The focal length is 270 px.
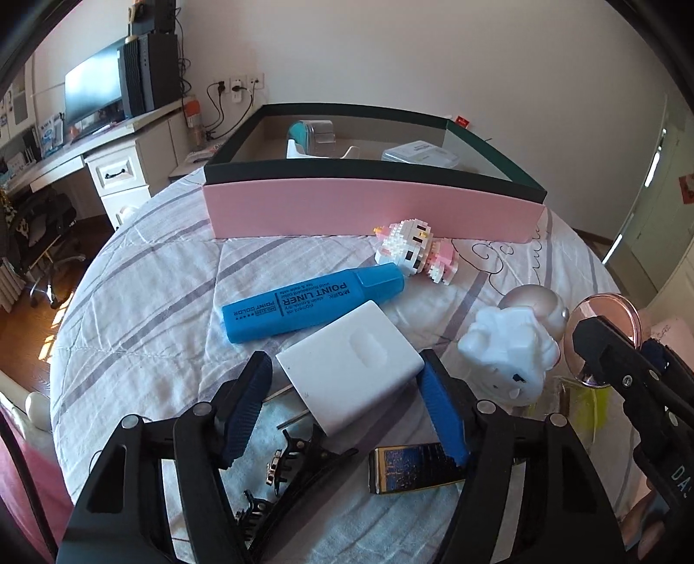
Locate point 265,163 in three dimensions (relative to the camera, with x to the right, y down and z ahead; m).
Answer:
(-0.049, -0.078, 0.153)

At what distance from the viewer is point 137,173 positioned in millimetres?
709

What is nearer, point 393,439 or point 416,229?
point 393,439

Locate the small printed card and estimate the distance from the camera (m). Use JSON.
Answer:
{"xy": [417, 469], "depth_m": 0.082}

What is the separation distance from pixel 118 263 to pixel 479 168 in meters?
0.391

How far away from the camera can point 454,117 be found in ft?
3.746

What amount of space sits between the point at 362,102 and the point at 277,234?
4.120 ft

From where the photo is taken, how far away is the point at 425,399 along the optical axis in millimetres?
98

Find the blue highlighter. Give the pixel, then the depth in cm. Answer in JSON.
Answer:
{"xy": [312, 304], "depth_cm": 13.6}

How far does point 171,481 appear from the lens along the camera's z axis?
0.074m

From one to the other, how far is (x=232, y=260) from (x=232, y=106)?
1.299 m

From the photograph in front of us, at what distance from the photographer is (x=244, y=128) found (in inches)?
8.97

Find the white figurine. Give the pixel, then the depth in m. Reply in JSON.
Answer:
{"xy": [508, 352], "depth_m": 0.089}

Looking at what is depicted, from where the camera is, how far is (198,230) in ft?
0.620

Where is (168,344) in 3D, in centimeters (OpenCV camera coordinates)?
(-9.4, 3.2, 12.1)

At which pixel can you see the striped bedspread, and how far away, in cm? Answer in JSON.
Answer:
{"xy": [152, 304], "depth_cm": 13.7}

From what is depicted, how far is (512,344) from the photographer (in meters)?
0.088

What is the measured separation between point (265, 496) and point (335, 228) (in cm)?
17.1

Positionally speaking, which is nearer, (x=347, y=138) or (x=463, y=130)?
(x=463, y=130)

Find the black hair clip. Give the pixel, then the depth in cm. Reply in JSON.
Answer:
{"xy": [295, 473], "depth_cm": 8.5}

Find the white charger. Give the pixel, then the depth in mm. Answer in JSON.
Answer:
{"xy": [351, 365], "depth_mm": 101}

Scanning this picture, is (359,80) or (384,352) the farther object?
(359,80)

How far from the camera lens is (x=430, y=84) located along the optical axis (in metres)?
1.012
